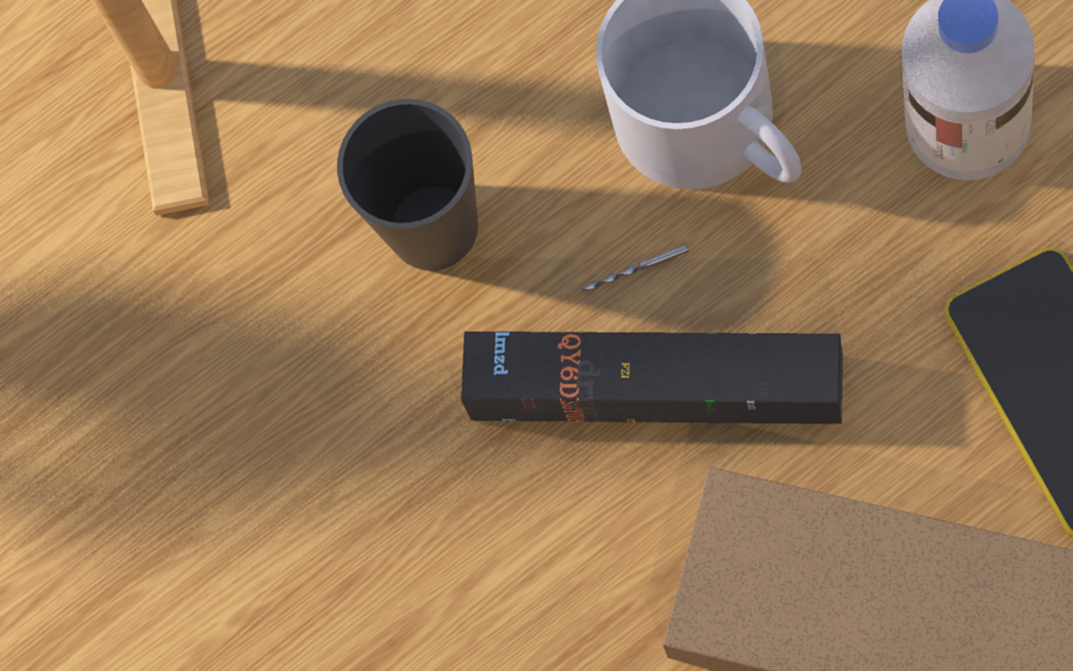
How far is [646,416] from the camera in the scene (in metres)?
1.994

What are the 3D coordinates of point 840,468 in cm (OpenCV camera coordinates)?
(16.0, 7.0, 198.8)

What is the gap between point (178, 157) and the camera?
2.065m

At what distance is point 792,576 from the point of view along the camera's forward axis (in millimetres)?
1939

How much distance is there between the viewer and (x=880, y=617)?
75.91 inches

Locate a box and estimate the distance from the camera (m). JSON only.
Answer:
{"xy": [653, 377], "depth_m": 1.967}

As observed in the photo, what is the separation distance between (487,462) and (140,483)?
0.616 feet

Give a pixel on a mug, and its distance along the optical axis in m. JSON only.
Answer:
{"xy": [691, 85], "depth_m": 2.052}

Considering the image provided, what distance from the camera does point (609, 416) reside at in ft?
6.551

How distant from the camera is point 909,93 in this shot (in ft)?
6.402

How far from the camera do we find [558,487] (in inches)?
78.81

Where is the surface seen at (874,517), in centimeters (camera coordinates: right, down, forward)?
(17.4, 9.4, 194.3)

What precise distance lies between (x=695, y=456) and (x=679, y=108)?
0.194m

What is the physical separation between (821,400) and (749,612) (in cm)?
11.6

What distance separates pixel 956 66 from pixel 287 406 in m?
0.407

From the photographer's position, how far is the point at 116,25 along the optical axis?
198.4 cm

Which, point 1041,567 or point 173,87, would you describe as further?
point 173,87

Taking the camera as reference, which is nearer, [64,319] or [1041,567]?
[1041,567]
